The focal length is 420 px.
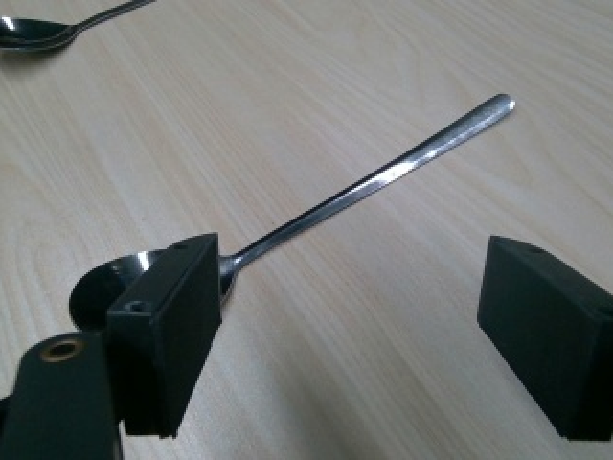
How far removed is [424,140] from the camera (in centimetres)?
17.2

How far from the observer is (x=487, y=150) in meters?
0.168

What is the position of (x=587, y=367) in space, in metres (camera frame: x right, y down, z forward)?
(0.045, 0.022, 0.066)

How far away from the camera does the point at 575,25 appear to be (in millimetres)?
198

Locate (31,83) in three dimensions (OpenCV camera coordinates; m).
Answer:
(-0.138, -0.074, 0.209)

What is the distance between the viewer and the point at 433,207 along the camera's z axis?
157 millimetres

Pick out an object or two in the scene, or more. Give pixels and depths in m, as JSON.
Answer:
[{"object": "spoon", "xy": [364, 188], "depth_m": 0.163}]

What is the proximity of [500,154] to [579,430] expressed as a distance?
12.0 centimetres

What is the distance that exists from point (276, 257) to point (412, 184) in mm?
60

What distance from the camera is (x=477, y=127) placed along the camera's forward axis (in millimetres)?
173

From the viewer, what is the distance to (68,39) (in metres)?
0.220

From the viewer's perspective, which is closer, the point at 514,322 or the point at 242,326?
the point at 514,322

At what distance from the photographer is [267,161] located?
0.569 ft

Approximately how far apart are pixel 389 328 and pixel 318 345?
0.024 metres

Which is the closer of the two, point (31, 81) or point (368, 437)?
point (368, 437)

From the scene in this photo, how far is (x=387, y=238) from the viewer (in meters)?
0.152

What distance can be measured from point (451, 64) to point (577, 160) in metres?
0.070

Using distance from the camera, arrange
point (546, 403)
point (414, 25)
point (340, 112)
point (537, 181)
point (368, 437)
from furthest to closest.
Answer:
point (414, 25), point (340, 112), point (537, 181), point (368, 437), point (546, 403)
